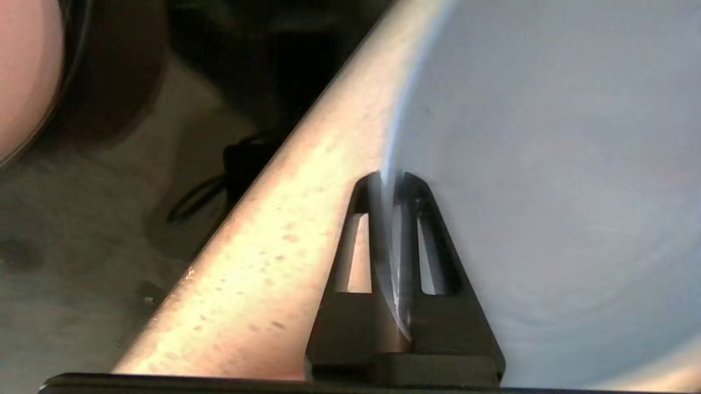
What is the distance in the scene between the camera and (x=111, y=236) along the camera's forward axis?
127 millimetres

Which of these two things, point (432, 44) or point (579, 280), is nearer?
point (432, 44)

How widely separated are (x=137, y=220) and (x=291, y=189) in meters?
0.057

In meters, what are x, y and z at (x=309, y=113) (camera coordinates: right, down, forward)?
(-0.014, -0.030, 0.119)

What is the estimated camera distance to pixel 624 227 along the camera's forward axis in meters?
0.149

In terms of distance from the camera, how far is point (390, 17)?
11.4cm

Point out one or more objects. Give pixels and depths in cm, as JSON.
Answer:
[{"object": "grey-blue plate", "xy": [547, 192], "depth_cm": 13.7}]

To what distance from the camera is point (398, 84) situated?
11.5 cm

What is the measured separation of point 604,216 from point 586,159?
0.030 meters

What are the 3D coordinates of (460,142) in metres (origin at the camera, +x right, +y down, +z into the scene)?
(0.038, -0.022, 0.125)

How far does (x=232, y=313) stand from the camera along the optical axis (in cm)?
13.9

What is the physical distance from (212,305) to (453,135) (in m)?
0.109

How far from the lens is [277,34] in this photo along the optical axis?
0.108m

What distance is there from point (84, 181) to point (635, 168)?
8.27 inches

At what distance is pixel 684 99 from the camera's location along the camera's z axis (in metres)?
0.128

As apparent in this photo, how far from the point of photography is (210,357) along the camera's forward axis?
0.466 feet
